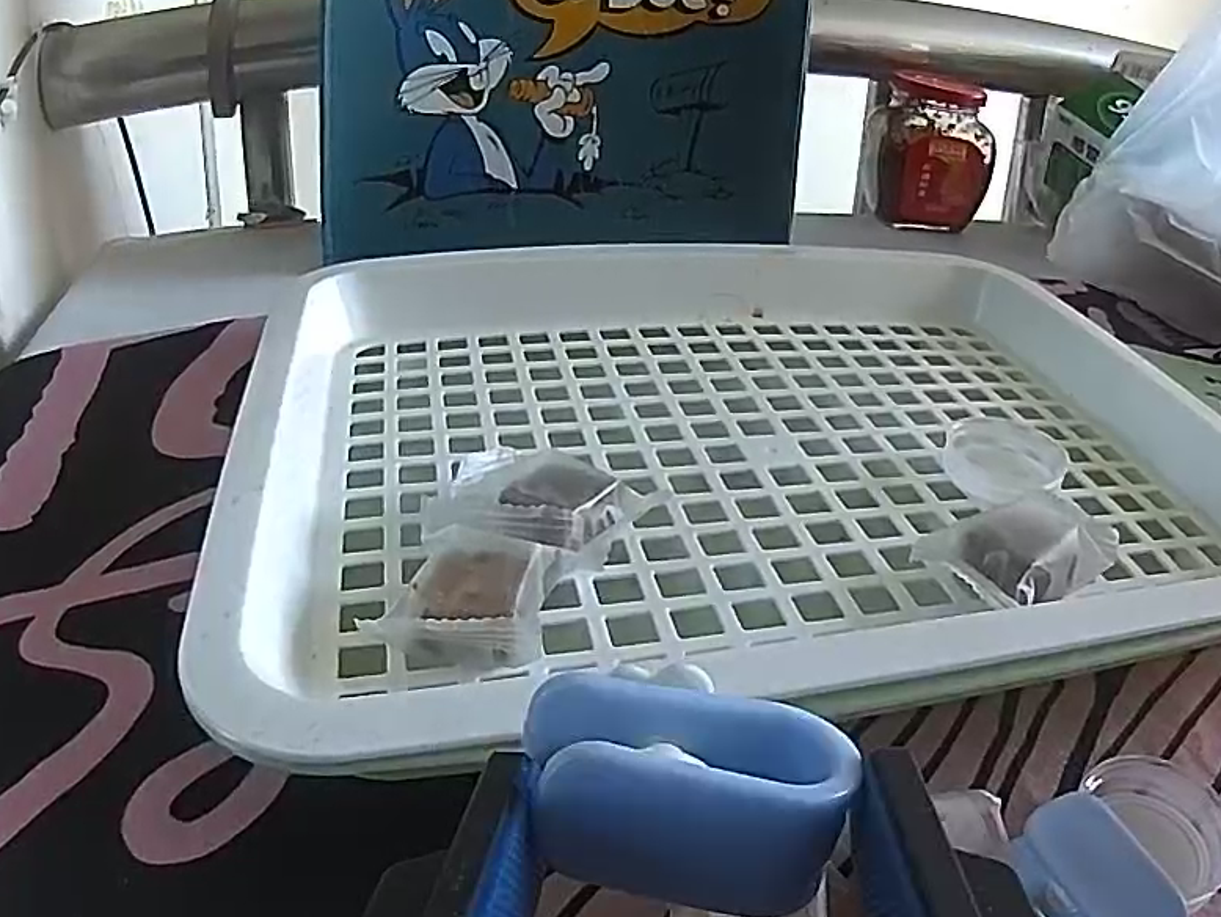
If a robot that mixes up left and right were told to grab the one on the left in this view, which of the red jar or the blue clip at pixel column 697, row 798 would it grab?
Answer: The red jar
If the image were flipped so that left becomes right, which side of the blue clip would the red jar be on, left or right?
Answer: Left
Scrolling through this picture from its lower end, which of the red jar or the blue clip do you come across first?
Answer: The blue clip
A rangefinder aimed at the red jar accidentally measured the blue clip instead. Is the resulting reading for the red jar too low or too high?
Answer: Too low
